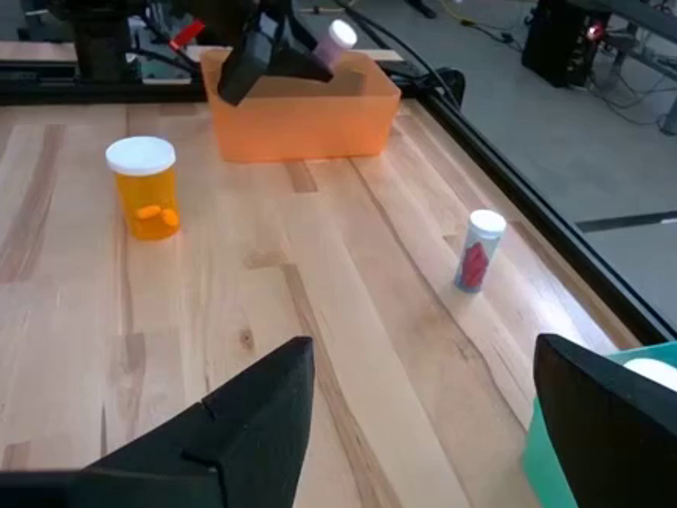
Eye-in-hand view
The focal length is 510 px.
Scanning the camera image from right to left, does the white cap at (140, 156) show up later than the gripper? Yes.
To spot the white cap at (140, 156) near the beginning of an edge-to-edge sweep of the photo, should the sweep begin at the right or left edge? Left.
